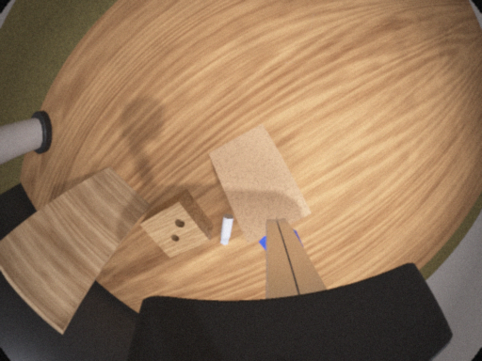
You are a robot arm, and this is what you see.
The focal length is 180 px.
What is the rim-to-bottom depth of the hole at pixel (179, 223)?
1.5 cm
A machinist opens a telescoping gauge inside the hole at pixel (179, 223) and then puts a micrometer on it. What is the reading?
1.4 cm
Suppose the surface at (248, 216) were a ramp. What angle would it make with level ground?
35°
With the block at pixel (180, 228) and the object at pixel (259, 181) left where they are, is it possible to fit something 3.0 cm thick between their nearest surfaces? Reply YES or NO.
YES
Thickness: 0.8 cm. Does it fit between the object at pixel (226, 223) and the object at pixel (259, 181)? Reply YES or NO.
YES
